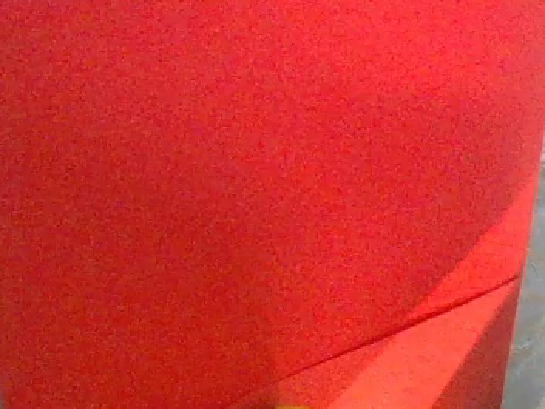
<question>The paper at (x=253, y=121) — depth? Report lengths in inches. Leave out the unit.</question>
<answer>3.0</answer>
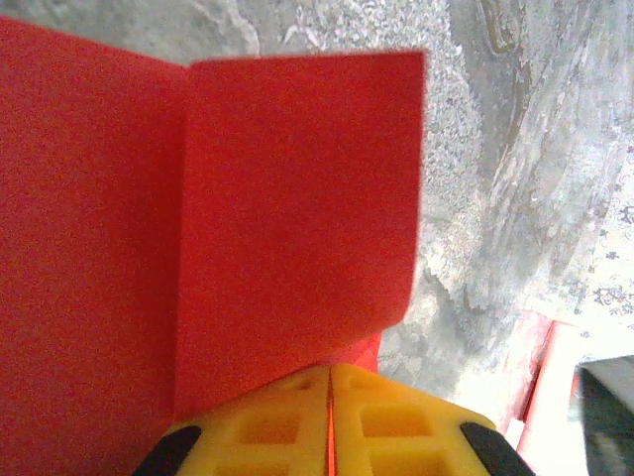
<question>The spot at pixel (x=395, y=427) — depth? Report lengths in inches. Leave out the unit.</question>
<answer>2.7</answer>
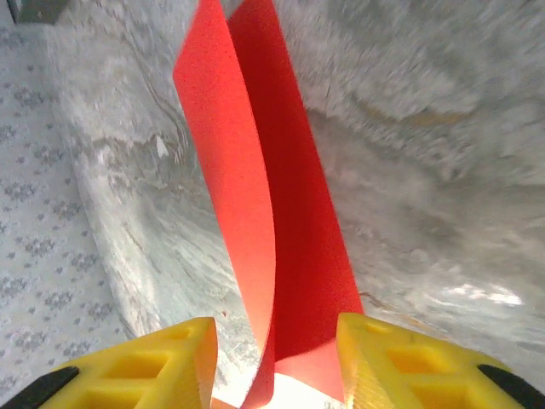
<question>The sheet at (x=281, y=213) — depth? Report lengths in inches. Leave out the unit.</question>
<answer>6.2</answer>
